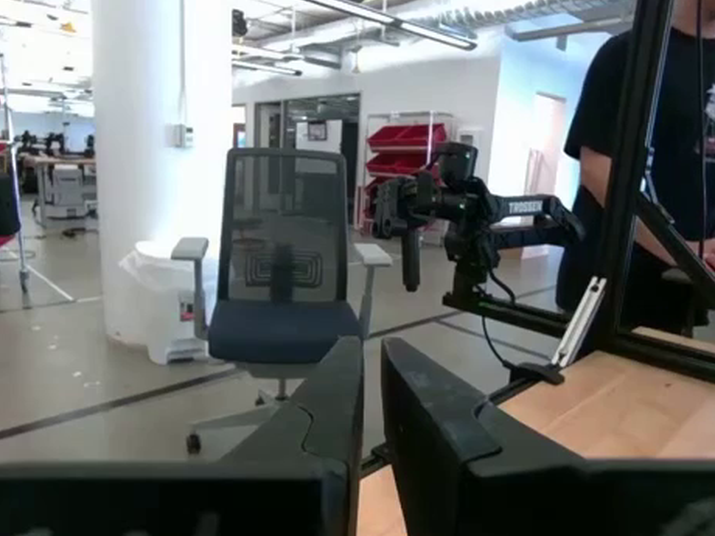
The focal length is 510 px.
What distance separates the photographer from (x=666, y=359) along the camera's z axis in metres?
0.712

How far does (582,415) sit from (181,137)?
1.995m

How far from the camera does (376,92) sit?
5.332 meters

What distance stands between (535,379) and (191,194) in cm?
189.6

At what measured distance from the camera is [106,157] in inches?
84.78

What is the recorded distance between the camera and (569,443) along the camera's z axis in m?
0.503

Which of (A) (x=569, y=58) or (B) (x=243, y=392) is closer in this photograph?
(B) (x=243, y=392)

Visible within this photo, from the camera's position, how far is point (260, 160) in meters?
1.540

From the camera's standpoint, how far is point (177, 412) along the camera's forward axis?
1.920 meters

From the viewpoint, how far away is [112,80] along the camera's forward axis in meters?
2.048

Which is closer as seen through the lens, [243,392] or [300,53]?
[243,392]

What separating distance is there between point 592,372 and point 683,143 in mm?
582

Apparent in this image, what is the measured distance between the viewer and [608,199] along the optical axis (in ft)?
2.427

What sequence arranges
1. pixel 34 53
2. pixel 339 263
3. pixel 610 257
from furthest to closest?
pixel 34 53 > pixel 339 263 > pixel 610 257

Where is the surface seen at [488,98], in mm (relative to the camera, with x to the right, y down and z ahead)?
(1338, -1738, 5281)

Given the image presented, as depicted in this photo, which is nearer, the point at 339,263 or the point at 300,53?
the point at 339,263

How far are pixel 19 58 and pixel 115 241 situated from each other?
3.306 metres

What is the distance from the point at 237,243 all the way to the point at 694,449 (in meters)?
1.276

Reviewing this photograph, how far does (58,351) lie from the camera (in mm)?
2391

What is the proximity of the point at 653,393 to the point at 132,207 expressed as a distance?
6.862ft

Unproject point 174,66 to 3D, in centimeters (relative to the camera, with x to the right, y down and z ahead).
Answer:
(-76.1, -84.0, 206.4)

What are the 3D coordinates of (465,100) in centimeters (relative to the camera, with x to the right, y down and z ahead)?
(110.6, -173.2, 530.2)

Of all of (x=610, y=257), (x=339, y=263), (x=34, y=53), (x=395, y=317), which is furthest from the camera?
(x=34, y=53)
